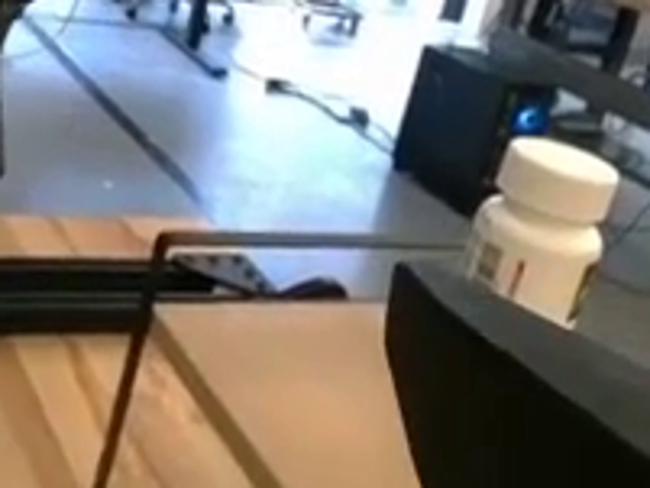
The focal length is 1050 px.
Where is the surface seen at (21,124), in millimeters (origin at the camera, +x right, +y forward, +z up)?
(-1016, 3381, 397)

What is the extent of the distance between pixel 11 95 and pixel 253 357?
342.2 centimetres

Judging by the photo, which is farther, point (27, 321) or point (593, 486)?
point (27, 321)

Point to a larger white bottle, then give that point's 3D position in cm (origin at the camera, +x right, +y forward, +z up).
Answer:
[548, 224], at (8.3, 43.2, 0.9)

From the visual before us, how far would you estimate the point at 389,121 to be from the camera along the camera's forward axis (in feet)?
13.98

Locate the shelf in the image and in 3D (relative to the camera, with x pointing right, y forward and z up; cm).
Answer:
(325, 415), at (-0.2, 40.1, -6.2)

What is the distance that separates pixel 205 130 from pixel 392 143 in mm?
725

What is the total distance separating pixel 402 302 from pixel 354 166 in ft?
12.10

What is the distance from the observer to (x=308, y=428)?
0.39 meters

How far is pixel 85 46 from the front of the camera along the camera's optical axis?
4393mm

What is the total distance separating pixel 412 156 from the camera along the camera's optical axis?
3.80m

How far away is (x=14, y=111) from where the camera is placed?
3.47 meters

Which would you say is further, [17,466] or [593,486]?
[17,466]

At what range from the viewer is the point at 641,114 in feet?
11.27

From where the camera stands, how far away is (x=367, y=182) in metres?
3.68

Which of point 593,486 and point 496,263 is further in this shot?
point 496,263

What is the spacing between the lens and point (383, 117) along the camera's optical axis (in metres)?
4.29

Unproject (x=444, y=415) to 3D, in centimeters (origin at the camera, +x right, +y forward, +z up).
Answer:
(1.0, 10.5, -1.6)

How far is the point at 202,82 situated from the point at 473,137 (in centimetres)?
127.8
